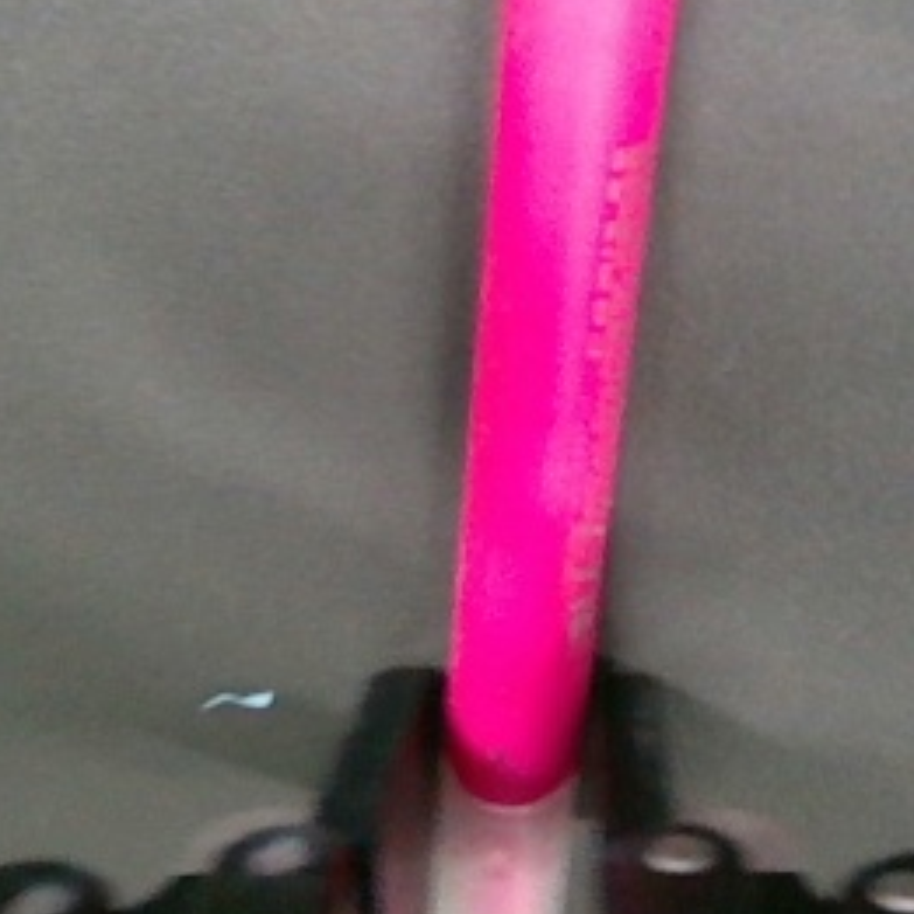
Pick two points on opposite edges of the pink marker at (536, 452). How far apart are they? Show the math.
Real span ≈ 1.5 cm
Endpoints: (465, 445), (615, 461)
Span in pixels = √((615 - 465)² + (461 - 445)²) = 151 px
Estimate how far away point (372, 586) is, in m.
0.157
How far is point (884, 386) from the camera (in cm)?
14.4
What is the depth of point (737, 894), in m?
0.113
